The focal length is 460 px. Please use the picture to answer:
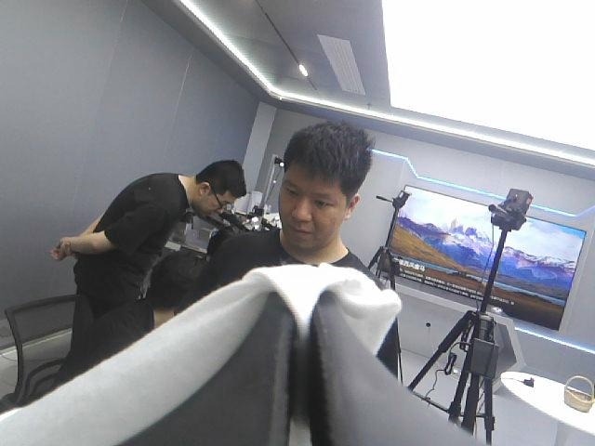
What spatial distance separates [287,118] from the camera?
17.404 feet

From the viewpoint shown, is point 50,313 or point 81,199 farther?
point 81,199

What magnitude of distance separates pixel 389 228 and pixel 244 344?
4938 mm

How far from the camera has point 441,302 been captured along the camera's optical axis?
14.974ft

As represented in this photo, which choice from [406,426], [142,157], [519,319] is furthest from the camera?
[519,319]

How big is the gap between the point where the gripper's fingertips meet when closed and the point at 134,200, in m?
1.915

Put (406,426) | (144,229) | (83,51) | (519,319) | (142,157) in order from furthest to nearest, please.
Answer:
(519,319) > (142,157) > (83,51) > (144,229) > (406,426)

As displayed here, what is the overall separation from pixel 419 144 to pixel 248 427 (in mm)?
5174

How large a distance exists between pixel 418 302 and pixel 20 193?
3.588 meters

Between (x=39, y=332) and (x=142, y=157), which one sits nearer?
(x=39, y=332)

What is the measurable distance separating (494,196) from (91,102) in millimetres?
3816

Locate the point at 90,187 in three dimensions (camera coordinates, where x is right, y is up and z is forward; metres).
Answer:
(-1.378, 0.095, 3.097)

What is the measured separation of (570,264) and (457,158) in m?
1.492

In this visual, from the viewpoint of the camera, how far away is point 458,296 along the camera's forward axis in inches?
181.24

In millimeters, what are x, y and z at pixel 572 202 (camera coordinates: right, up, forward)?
(2717, -8, 4570)

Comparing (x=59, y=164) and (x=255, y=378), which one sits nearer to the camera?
(x=255, y=378)

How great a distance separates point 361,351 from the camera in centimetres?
8.7

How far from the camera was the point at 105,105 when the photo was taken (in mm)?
3037

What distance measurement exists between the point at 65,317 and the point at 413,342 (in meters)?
3.447

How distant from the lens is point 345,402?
0.070 metres

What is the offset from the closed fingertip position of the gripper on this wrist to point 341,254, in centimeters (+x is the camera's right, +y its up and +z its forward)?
(8.4, -6.8, 74.7)

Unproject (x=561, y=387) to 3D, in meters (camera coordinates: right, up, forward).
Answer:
(1.611, -1.137, 2.820)

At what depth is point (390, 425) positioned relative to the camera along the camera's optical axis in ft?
0.210

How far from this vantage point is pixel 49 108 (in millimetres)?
2638

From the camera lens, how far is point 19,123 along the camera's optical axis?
2.485 meters

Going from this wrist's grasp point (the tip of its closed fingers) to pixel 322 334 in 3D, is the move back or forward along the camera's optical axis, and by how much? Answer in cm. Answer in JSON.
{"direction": "back", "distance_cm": 2.9}

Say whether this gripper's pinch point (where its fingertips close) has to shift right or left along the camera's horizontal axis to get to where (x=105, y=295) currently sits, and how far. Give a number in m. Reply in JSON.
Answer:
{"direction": "left", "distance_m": 0.767}
